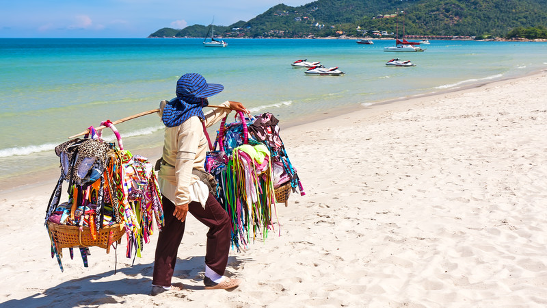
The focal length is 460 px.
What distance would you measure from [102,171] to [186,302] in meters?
1.16

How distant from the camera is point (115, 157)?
10.3ft

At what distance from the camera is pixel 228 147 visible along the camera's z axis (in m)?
3.99

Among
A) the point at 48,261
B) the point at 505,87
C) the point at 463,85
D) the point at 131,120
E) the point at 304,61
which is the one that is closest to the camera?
the point at 48,261

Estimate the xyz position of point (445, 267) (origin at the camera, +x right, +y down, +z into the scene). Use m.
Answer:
(1.37, 0.91, 3.66)

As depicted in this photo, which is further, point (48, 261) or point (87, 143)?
point (48, 261)

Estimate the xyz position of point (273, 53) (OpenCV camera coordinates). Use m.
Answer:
(0.05, -15.16, 69.69)

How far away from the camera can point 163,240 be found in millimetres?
3488

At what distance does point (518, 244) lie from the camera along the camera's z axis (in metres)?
4.02

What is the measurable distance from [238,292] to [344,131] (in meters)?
7.99

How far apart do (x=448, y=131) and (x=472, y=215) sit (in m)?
4.95

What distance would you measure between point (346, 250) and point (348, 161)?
371cm

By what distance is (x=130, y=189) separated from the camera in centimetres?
319

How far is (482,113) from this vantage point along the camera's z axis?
11492 millimetres

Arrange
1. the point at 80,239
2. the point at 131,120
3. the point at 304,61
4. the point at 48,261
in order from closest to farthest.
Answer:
1. the point at 80,239
2. the point at 48,261
3. the point at 131,120
4. the point at 304,61

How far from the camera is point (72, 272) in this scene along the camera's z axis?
4320 mm

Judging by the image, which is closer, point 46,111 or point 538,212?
point 538,212

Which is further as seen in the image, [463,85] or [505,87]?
[463,85]

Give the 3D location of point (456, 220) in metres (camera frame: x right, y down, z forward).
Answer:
(1.85, 0.68, 4.67)

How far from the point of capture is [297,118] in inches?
587

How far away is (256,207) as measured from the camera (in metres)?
3.94

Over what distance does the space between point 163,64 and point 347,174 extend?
4109cm

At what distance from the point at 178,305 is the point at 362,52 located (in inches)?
2945
